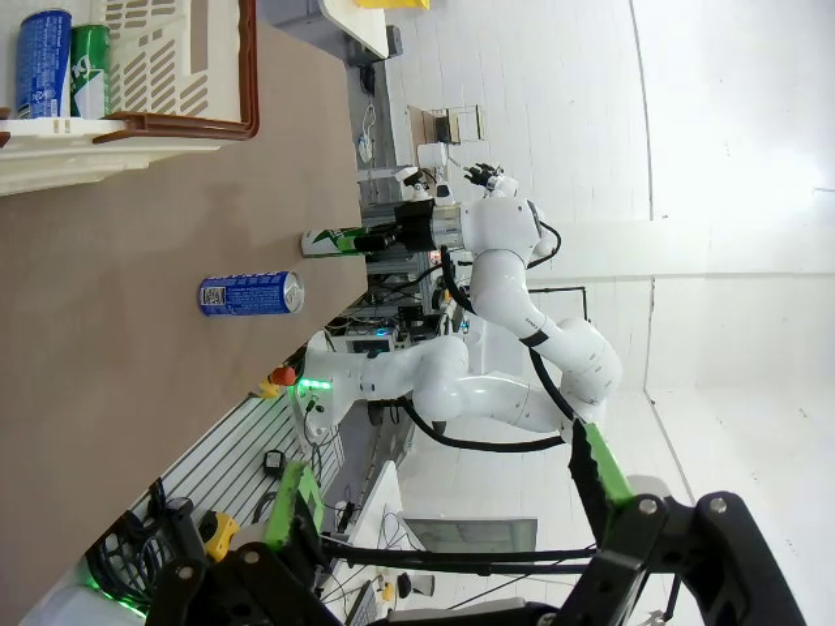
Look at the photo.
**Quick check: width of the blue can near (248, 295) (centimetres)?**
about 5.0 cm

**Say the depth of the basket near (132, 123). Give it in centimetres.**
about 21.8 cm

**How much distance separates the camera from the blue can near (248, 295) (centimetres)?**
about 54.9 cm

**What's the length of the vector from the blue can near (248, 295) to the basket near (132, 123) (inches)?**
about 13.5 in

